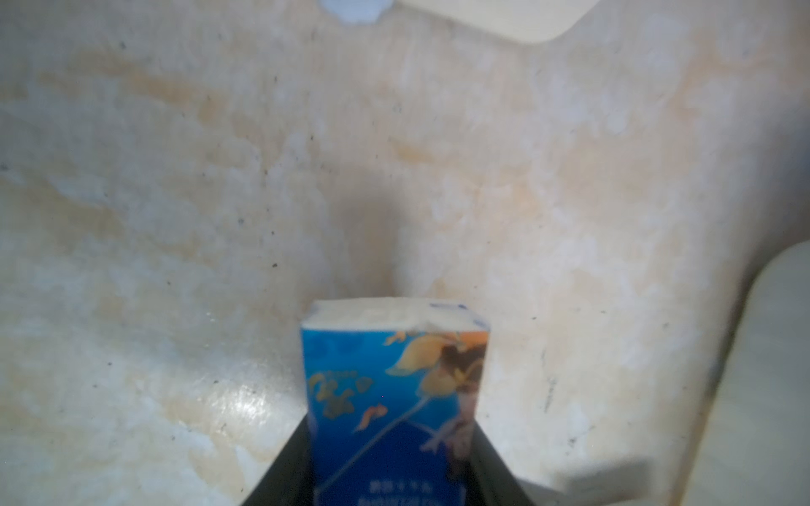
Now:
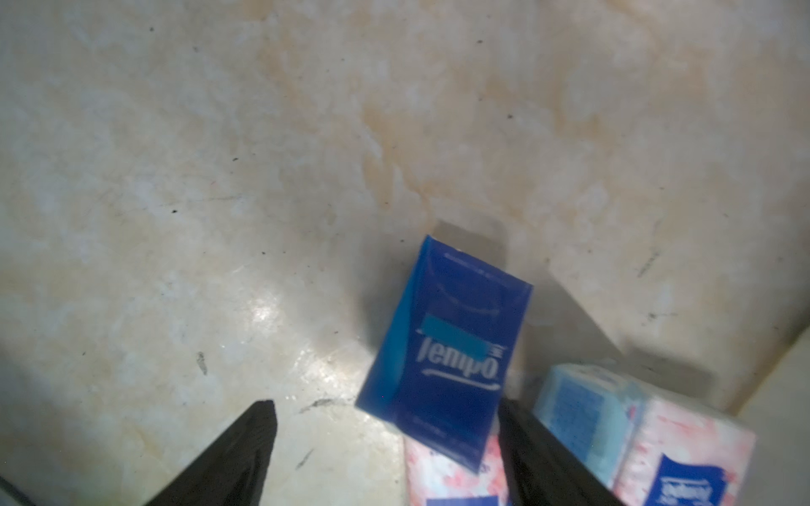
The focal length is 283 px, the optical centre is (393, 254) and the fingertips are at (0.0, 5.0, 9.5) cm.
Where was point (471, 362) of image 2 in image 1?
out of view
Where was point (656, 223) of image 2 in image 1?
[542, 354]
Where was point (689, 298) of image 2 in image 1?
[600, 405]
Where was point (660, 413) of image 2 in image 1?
out of view
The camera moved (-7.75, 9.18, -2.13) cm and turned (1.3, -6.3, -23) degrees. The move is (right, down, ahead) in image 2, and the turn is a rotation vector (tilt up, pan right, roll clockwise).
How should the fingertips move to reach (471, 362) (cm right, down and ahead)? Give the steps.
Match in image 1: out of view, so can't triangulate
Estimated depth ≈ 11.3 cm
Right of the camera ≈ 3.1 cm
Down from the camera ≈ 4.0 cm
From the fingertips = (right, down, depth) − fingertips = (3.1, 4.0, 11.3) − (0.0, 5.0, 9.5) = (3.1, -1.0, 1.8) cm
Between the fingers? no
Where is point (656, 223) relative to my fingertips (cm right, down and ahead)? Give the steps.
Match in image 1: (542, 354)
Lens distortion: small
With the camera's turn undone = (542, 354) rotated by (-1.3, 6.3, 23) degrees = (528, 428)
Shift in y = 428 − 223 = 205 px
Pixels from centre = 428 − 254 = 174 px
Depth = (focal length × move down − pixels from centre × move ahead) / shift = (283 × 9.18 − 174 × (-2.13)) / 205 = (2597.94 − (-370.62)) / 205 = 2968.56 / 205 = 14.5 cm
Right of the camera = (x − centre x) × depth / focal length = (656 − 393) × 14.5 / 283 = 13.5 cm
Down from the camera = (y − centre y) × depth / focal length = (223 − 254) × 14.5 / 283 = -1.6 cm
From the fingertips = (right, down, depth) − fingertips = (13.5, -1.6, 14.5) − (0.0, 5.0, 9.5) = (13.5, -6.6, 5.0) cm
Between the fingers? no
